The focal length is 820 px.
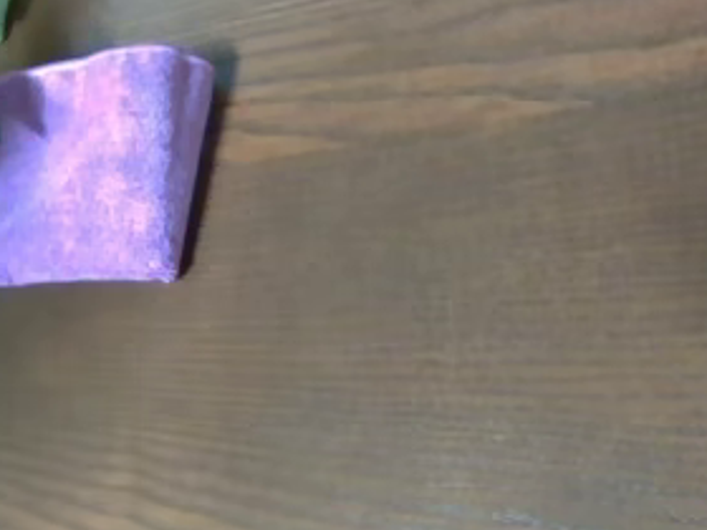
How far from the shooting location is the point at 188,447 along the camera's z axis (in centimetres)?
33.6

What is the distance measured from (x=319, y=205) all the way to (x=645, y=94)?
0.135 metres

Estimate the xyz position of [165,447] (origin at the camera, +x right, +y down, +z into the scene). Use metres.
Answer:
(-0.080, 0.078, 0.342)

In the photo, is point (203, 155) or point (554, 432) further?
point (203, 155)

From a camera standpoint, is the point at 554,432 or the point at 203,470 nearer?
the point at 554,432

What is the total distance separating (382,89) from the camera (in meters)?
0.359

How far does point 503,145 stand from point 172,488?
0.626ft

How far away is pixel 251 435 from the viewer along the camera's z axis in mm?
323

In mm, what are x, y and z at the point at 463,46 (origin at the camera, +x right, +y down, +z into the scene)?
(45, -90, 346)

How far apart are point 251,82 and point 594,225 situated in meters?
0.195

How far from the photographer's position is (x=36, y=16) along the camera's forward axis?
54.3 cm

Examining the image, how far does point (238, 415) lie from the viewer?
329mm

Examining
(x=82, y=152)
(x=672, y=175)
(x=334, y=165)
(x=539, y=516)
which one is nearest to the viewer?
(x=539, y=516)

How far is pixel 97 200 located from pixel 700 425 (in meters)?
0.270

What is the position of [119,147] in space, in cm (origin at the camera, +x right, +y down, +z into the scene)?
(-10.8, -5.4, 37.7)

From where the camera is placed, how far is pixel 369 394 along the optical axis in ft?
0.993

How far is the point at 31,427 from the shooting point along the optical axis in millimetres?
389

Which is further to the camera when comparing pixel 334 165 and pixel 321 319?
pixel 334 165

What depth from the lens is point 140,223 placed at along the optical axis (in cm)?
36.8

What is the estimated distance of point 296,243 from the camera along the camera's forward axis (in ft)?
1.149

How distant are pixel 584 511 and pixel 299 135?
20.7 cm

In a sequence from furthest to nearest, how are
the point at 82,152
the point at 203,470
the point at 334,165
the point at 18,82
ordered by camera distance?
the point at 18,82 → the point at 82,152 → the point at 334,165 → the point at 203,470

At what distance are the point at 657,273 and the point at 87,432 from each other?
0.832 feet
